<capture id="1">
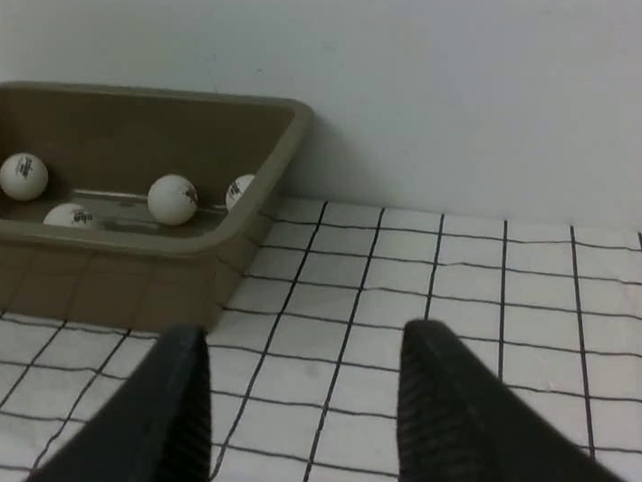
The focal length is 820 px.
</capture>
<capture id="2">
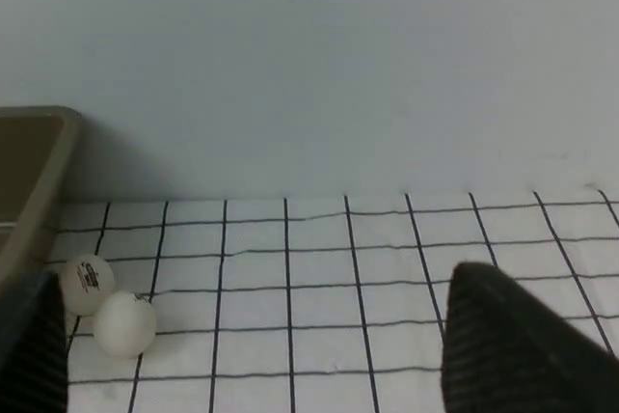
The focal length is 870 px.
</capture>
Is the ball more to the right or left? left
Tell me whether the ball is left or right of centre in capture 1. left
